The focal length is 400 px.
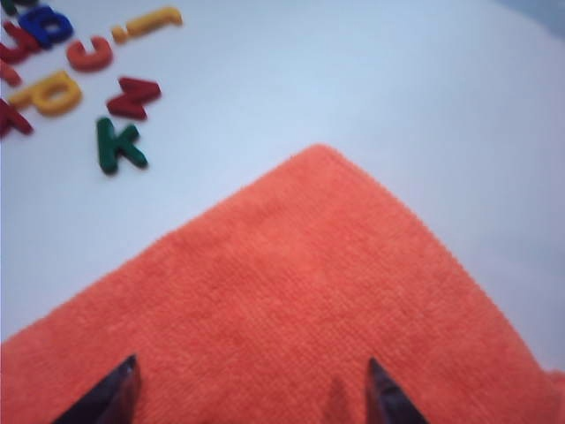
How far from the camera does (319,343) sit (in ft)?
0.44

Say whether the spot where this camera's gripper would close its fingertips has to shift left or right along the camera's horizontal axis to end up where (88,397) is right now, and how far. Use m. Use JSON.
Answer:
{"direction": "left", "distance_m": 0.030}

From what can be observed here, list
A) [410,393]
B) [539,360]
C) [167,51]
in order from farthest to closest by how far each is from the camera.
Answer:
[167,51]
[539,360]
[410,393]

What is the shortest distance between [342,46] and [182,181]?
12.7 cm

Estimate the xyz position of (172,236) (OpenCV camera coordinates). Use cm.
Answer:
(-4.5, 0.9, 15.4)

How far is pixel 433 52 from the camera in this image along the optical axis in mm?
237

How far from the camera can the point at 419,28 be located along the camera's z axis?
24.8cm

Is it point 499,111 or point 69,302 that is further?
point 499,111

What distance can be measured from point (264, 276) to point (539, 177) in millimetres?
144

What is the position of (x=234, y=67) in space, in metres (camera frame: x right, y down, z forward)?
(-0.031, -0.082, 0.227)

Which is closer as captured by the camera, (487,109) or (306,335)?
(306,335)

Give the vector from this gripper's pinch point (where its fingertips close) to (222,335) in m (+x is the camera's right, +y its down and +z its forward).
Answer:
(-0.013, 0.003, 0.039)

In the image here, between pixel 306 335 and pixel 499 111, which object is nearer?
pixel 306 335

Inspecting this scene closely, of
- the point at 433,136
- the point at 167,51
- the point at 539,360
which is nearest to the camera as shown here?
the point at 539,360

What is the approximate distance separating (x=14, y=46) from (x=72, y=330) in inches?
7.51

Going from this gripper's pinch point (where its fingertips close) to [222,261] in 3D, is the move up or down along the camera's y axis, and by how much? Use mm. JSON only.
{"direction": "up", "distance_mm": 20}

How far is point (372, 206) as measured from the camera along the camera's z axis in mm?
160

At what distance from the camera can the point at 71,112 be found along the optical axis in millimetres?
207

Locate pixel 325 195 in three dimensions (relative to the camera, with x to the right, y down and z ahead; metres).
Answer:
(0.014, -0.007, 0.163)

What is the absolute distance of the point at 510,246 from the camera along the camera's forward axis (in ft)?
0.58

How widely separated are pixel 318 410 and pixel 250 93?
16.0 cm

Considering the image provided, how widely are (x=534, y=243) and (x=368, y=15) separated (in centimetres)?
16.8

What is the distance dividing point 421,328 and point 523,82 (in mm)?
169

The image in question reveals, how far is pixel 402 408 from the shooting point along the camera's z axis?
80 mm

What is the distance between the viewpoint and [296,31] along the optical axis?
9.60 inches

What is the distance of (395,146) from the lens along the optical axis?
7.93 inches

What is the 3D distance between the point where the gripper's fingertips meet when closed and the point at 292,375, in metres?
0.04
